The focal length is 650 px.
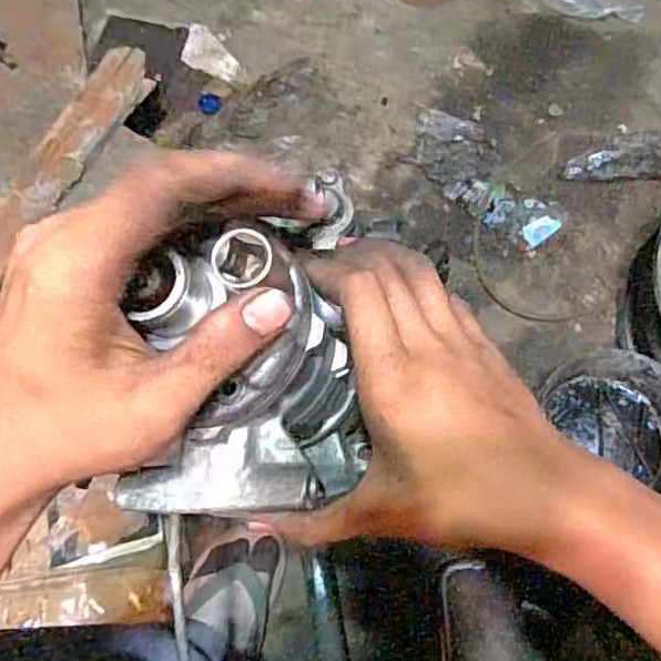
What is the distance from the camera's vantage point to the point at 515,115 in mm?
976

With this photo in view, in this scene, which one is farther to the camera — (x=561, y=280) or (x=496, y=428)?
(x=561, y=280)

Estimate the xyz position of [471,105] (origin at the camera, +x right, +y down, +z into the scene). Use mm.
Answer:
(226, -341, 999)

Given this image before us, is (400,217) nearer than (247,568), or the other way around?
(247,568)

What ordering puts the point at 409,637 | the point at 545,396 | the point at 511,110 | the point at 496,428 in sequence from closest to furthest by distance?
the point at 496,428, the point at 409,637, the point at 545,396, the point at 511,110

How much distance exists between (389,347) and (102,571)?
0.64m

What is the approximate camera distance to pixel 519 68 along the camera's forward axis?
1.01 meters

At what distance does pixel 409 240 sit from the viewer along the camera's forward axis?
92.1 centimetres

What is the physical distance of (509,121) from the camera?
97.2 cm

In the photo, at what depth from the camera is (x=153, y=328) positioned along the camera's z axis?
246mm

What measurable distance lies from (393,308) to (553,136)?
0.79 metres

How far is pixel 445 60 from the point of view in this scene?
1.03 meters

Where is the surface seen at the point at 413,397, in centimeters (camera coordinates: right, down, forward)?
(3.6, 2.8, 26.2)

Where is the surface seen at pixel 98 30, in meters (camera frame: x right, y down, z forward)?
(-0.333, -0.449, 1.113)

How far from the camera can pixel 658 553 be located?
236 mm

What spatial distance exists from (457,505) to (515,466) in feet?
0.10

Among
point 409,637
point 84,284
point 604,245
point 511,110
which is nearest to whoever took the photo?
point 84,284

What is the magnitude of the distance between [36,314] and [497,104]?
90.9cm

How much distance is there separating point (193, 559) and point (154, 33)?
2.631ft

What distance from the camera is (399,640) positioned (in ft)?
2.38

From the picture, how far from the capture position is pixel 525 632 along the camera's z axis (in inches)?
26.24

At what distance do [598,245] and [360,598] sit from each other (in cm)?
57.8

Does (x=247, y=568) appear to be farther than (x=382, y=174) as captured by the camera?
No
